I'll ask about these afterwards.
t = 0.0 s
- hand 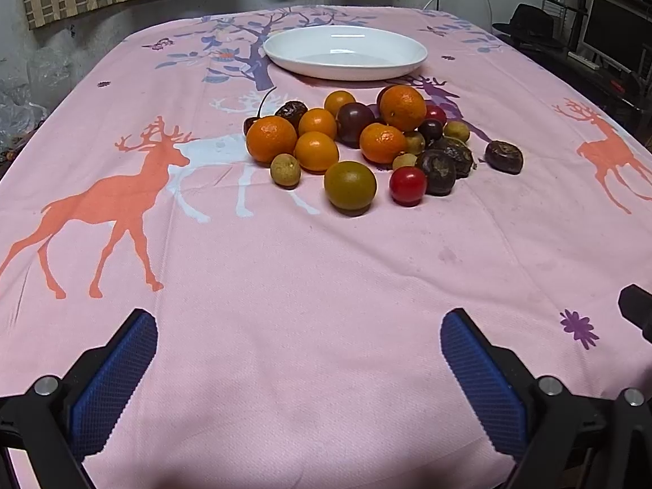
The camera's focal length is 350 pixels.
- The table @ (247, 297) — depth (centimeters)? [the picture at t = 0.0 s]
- 20.9 cm
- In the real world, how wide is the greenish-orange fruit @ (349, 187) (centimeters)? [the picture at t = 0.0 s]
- 4.0 cm
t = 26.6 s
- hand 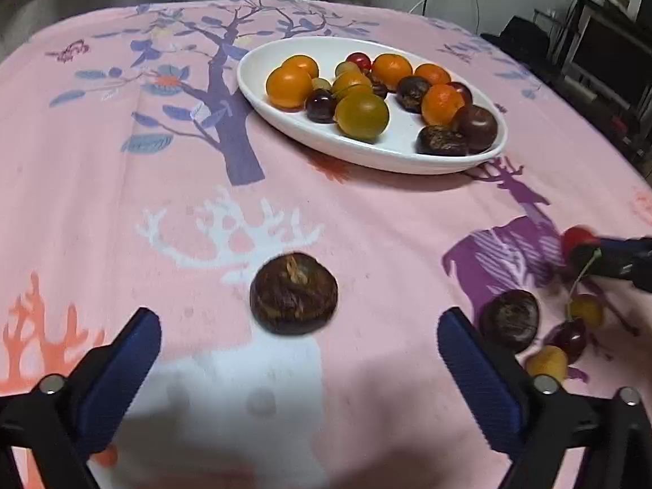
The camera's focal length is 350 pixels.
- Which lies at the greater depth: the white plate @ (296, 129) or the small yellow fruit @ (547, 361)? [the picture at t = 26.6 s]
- The white plate
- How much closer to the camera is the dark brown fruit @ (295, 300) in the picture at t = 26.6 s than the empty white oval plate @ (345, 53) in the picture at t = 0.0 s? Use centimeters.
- 38.8 cm
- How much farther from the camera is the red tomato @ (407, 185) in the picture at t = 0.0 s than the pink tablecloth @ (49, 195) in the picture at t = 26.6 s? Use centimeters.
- 6.3 cm
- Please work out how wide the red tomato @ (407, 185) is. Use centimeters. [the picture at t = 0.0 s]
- 2.9 cm
